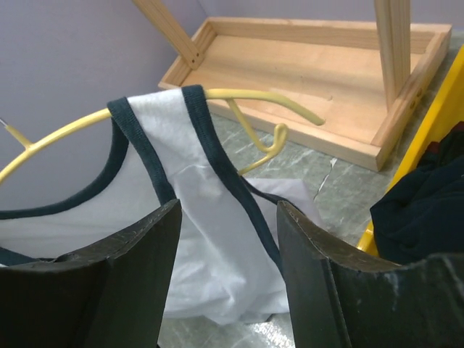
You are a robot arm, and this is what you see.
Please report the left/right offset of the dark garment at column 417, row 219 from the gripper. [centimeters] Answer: 18.9 cm to the right
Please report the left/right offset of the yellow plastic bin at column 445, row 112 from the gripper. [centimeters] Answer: 28.5 cm to the right
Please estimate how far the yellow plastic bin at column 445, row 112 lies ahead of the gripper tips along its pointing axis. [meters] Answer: Approx. 0.227 m
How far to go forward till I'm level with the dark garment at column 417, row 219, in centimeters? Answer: Approx. 6.8 cm
